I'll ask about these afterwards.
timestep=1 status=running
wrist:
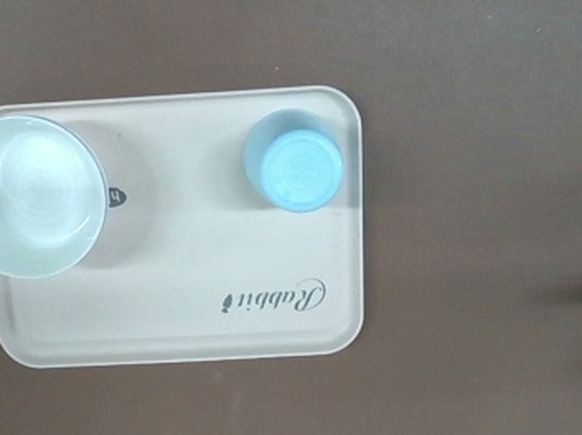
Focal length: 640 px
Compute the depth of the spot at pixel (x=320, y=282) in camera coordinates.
53.7 centimetres.
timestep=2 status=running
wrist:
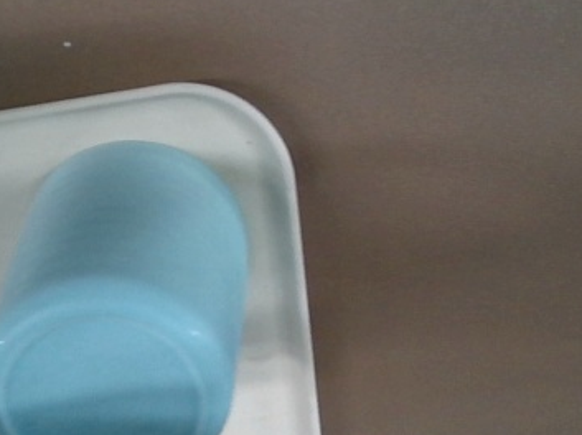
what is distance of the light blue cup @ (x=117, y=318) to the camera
12.6 centimetres.
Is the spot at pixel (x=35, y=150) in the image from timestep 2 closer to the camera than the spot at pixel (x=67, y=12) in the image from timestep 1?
Yes.
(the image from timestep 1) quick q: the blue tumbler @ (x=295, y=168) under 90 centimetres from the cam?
Yes.
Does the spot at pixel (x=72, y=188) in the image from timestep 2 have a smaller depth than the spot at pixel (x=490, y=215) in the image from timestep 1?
Yes.
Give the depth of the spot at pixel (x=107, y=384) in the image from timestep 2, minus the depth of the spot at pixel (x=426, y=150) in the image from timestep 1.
-39.5 centimetres.
